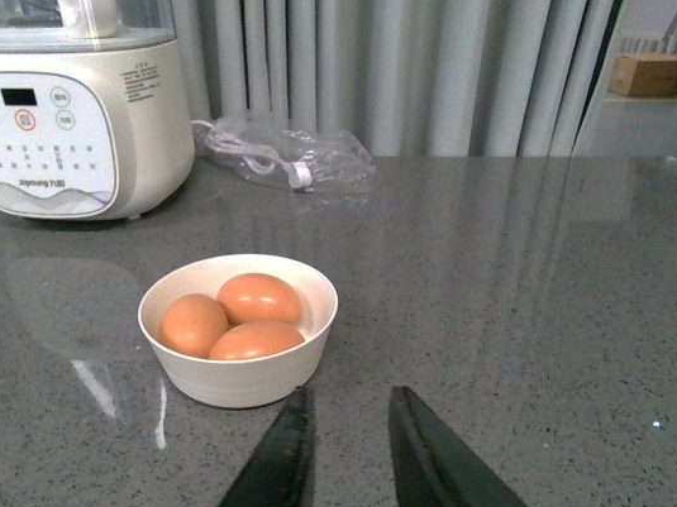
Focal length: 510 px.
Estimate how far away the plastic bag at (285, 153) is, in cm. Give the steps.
Real size: about 6.9 cm
Endpoints: (279, 186), (291, 129)
Apparent size = sqrt((291 - 279)^2 + (186 - 129)^2) = 58 px
Depth = focal length * real size / apparent size = 510 * 6.9 / 58 = 60.7 cm
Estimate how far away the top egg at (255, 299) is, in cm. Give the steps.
Real size: about 5.2 cm
Endpoints: (218, 299), (299, 299)
Apparent size = 299 - 218 = 81 px
Depth = focal length * real size / apparent size = 510 * 5.2 / 81 = 32.7 cm
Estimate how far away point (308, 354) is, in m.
0.275
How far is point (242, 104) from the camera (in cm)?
69.1
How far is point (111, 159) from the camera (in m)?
0.447
